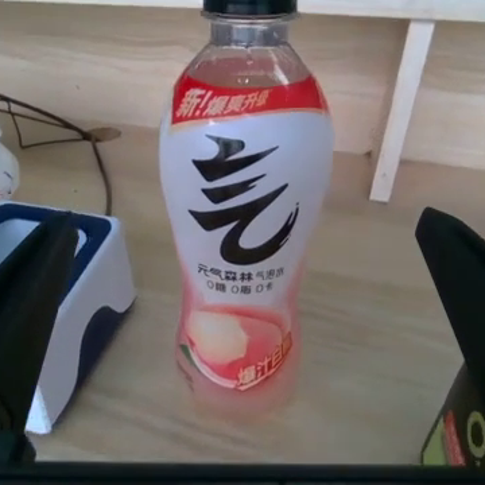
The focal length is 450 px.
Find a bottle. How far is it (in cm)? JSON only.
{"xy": [244, 127], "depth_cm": 14.0}
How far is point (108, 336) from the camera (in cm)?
28.0
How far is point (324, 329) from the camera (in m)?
0.299
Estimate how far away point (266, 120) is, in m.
0.140
